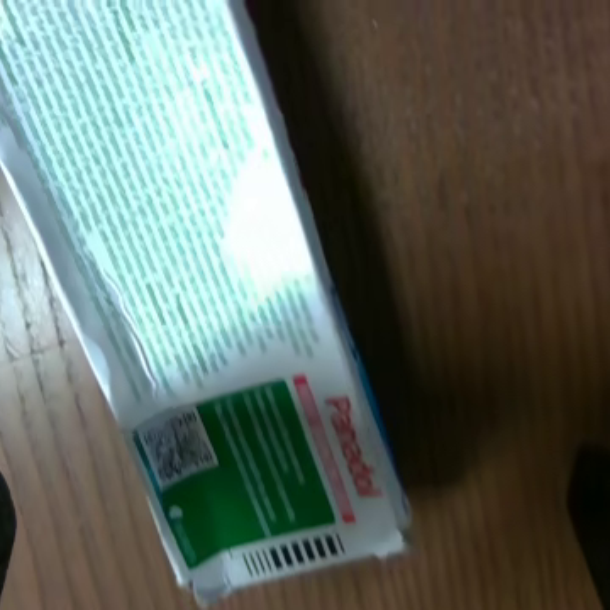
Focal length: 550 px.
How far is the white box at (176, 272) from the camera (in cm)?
10.5
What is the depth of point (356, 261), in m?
0.122
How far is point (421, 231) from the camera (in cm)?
11.9
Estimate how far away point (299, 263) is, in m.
0.102
